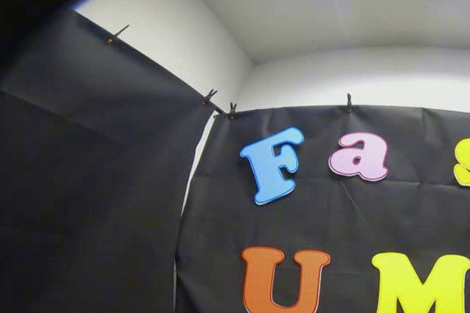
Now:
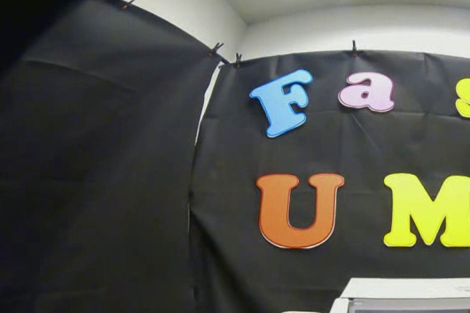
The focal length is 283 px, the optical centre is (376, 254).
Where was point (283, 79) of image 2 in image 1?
[274, 138]
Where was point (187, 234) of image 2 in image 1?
[172, 298]
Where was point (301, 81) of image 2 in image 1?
[291, 141]
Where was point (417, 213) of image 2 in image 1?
[405, 296]
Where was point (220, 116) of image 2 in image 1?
[211, 175]
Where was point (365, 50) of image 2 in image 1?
[361, 106]
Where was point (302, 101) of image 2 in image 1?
[292, 165]
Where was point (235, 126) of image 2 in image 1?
[225, 187]
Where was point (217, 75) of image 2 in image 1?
[211, 127]
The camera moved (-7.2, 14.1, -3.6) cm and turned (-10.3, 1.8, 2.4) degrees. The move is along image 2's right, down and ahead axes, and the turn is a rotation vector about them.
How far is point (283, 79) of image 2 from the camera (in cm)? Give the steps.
Same point in image 1: (274, 138)
Lens distortion: too large to triangulate
Depth ≈ 89.3 cm
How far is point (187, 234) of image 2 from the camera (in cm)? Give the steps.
Same point in image 1: (172, 298)
Lens distortion: too large to triangulate
Depth ≈ 82.2 cm
